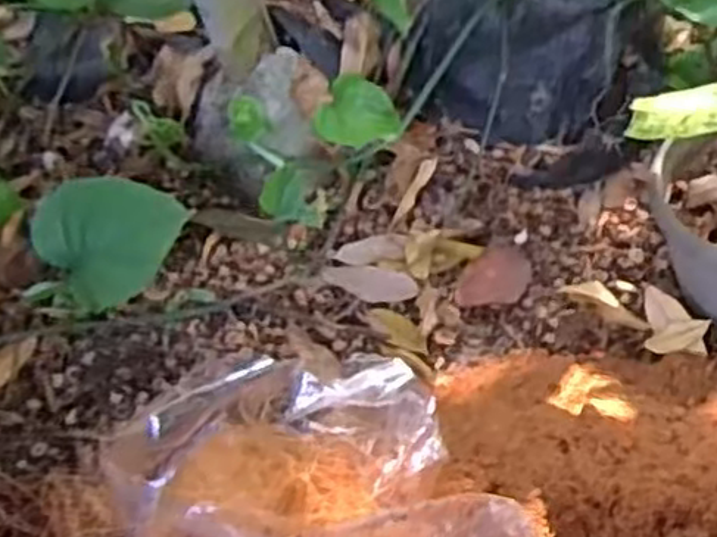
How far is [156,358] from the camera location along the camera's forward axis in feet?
3.785

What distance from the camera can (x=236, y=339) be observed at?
1153 mm

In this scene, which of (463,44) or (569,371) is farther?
(463,44)

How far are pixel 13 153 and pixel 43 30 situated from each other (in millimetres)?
182

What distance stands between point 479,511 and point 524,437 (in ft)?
0.776

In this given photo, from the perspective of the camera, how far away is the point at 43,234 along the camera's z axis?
1.084 metres

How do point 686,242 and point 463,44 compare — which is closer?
point 686,242

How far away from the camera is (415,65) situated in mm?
1234

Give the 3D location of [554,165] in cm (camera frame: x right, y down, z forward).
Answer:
(24.6, -12.8, 118.6)

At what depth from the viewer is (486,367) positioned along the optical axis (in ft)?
3.597

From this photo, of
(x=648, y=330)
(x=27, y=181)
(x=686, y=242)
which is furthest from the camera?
(x=27, y=181)

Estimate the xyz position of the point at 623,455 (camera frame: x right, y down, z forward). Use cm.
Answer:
(25.7, 18.1, 89.1)

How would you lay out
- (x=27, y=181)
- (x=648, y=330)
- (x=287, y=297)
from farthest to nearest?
1. (x=27, y=181)
2. (x=287, y=297)
3. (x=648, y=330)

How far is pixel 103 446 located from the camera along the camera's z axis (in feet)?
3.434

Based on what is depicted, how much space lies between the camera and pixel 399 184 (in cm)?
121.7

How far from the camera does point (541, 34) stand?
45.28 inches

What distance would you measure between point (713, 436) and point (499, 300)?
338mm

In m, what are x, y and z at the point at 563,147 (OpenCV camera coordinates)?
(0.256, -0.150, 1.184)

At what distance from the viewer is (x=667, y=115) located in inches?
37.21

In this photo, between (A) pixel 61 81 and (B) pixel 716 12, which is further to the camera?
(A) pixel 61 81

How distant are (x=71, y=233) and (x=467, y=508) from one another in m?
0.551

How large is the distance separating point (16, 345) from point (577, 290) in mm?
646

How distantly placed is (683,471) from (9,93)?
106.8 centimetres
